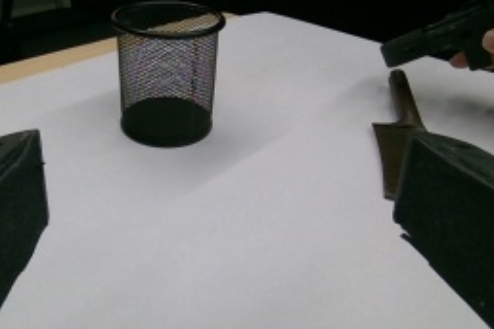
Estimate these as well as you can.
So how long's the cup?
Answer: 12.9 cm
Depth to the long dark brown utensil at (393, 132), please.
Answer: 37.5 cm
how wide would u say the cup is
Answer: 7.7 cm
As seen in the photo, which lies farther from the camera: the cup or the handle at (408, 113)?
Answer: The handle
